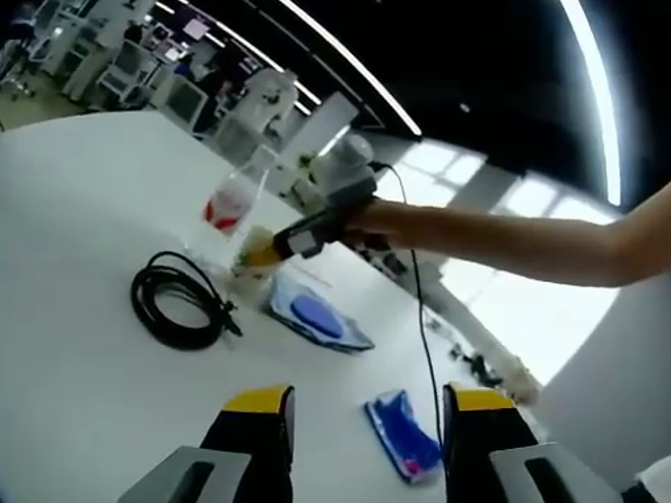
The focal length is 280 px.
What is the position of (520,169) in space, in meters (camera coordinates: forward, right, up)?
(2.789, 2.242, 1.063)

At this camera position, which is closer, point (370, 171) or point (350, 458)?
point (350, 458)

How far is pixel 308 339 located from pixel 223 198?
23.3 centimetres

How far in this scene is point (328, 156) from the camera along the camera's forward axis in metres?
0.314

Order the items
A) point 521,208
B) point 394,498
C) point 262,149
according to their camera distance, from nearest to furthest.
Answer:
point 394,498, point 262,149, point 521,208

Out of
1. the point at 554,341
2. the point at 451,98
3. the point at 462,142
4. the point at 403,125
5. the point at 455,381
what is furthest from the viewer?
the point at 403,125

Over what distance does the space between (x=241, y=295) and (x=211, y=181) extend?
1.454 feet

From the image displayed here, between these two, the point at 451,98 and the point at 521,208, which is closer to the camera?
the point at 521,208

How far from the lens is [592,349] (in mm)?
1385

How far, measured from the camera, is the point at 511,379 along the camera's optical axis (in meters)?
1.184

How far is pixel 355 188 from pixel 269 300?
0.213 meters

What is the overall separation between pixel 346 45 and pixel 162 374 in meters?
4.636

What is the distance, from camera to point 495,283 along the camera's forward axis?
2.404 metres

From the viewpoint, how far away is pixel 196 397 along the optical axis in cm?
18.6

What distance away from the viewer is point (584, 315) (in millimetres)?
1574

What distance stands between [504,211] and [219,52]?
3.698m

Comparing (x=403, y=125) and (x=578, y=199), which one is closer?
(x=578, y=199)

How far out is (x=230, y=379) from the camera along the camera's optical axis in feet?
0.760

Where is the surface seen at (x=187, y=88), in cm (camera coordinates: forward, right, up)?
(175.7, -123.1, 132.9)

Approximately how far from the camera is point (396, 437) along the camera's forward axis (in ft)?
0.994

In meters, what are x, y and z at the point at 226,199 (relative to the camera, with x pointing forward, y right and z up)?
(0.315, -0.131, 0.063)

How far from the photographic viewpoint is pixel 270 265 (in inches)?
14.27

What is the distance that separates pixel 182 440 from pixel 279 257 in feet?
0.803
